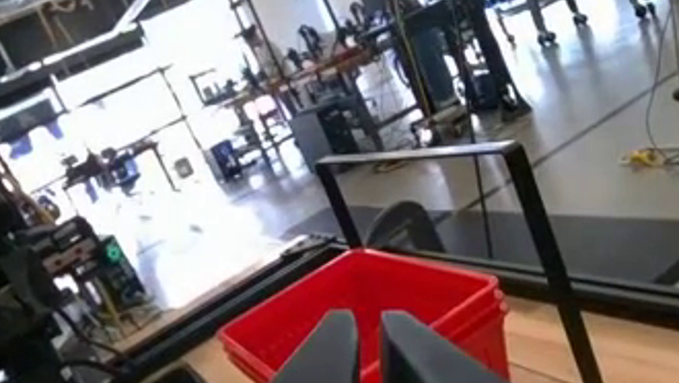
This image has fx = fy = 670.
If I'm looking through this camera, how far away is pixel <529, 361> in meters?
0.458
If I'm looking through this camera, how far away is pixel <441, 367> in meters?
0.082
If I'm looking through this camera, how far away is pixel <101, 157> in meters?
4.678
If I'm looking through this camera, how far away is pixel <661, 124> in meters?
3.236
